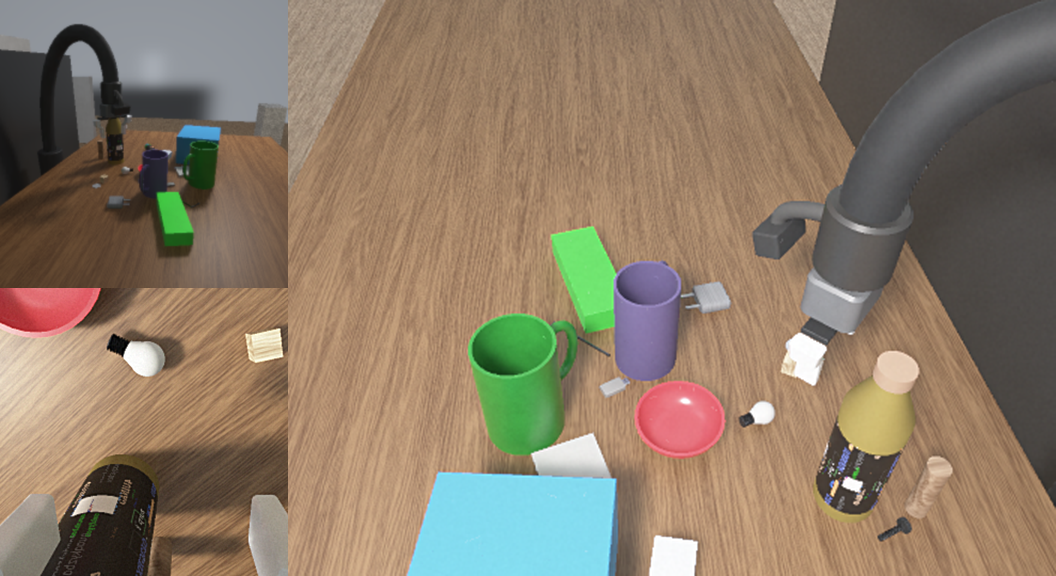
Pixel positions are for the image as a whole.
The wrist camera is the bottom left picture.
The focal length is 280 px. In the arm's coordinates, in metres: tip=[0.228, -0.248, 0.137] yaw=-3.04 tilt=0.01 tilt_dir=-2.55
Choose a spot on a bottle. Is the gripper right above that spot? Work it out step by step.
Bottle: pixel (102, 543)
Spot straight below the gripper: (169, 409)
Offset right in the picture ≈ -0.027 m
Offset up in the picture ≈ -0.037 m
Picture right, in the arm's axes = (cos(yaw), sin(yaw)) = (cos(-3.04), sin(-3.04)) = (-0.995, -0.101)
Picture up, in the arm's axes = (-sin(yaw), cos(yaw)) = (0.101, -0.995)
Move = offset right * picture right + offset up * picture up = -0.027 * (-0.995, -0.101) + (-0.037) * (0.101, -0.995) = (0.023, 0.040) m
Goal = tip + move = (0.228, -0.248) + (0.023, 0.040) = (0.251, -0.208) m
Length of the move = sqrt(0.023^2 + 0.040^2) = 0.046 m
Lined up (within 0.02 m)? 0.046 >= 0.02, so no
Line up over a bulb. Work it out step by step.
Bulb: pixel (139, 354)
Spot straight below the gripper: (169, 409)
Offset right in the picture ≈ -0.017 m
Offset up in the picture ≈ 0.042 m
Picture right, in the arm's axes = (cos(yaw), sin(yaw)) = (cos(-3.04), sin(-3.04)) = (-0.995, -0.101)
Picture up, in the arm's axes = (-sin(yaw), cos(yaw)) = (0.101, -0.995)
Move = offset right * picture right + offset up * picture up = -0.017 * (-0.995, -0.101) + 0.042 * (0.101, -0.995) = (0.021, -0.040) m
Goal = tip + move = (0.228, -0.248) + (0.021, -0.040) = (0.249, -0.288) m
Length of the move = sqrt(0.021^2 + (-0.040)^2) = 0.045 m
Lined up to begin with (within 0.02 m)? 0.045 >= 0.02, so no
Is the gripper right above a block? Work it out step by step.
Block: pixel (264, 345)
Spot straight below the gripper: (169, 409)
Offset right in the picture ≈ 0.060 m
Offset up in the picture ≈ 0.047 m
Picture right, in the arm's axes = (cos(yaw), sin(yaw)) = (cos(-3.04), sin(-3.04)) = (-0.995, -0.101)
Picture up, in the arm's axes = (-sin(yaw), cos(yaw)) = (0.101, -0.995)
Move = offset right * picture right + offset up * picture up = 0.060 * (-0.995, -0.101) + 0.047 * (0.101, -0.995) = (-0.055, -0.053) m
Goal = tip + move = (0.228, -0.248) + (-0.055, -0.053) = (0.173, -0.301) m
Length of the move = sqrt((-0.055)^2 + (-0.053)^2) = 0.076 m
Lined up (within 0.02 m)? 0.076 >= 0.02, so no
